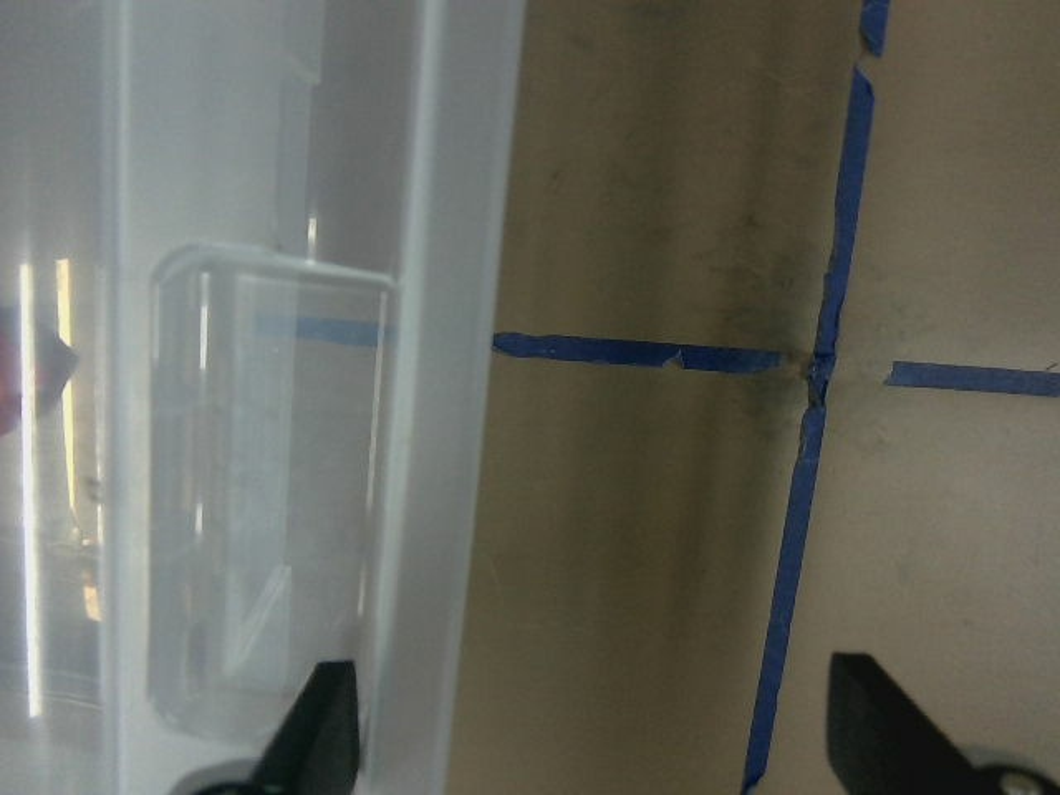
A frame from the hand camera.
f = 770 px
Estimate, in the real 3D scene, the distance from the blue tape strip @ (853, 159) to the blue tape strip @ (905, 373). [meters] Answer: 0.089 m
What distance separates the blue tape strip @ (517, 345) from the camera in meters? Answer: 0.309 m
